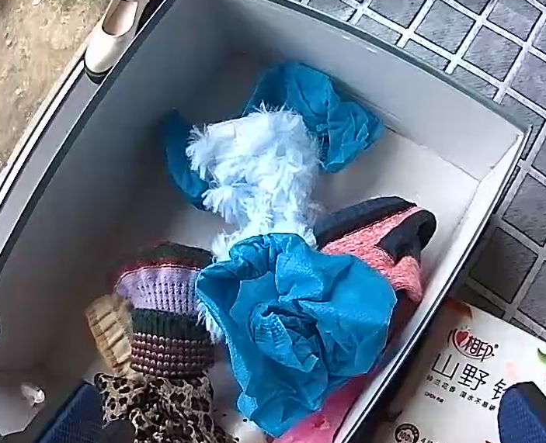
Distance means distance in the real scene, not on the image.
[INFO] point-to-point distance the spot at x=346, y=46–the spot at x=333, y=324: 14 cm
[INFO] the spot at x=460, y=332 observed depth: 21 cm
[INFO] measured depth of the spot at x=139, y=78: 26 cm
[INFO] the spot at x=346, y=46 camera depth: 23 cm
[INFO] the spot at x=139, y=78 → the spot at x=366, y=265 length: 16 cm
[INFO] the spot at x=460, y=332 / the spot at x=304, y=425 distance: 9 cm
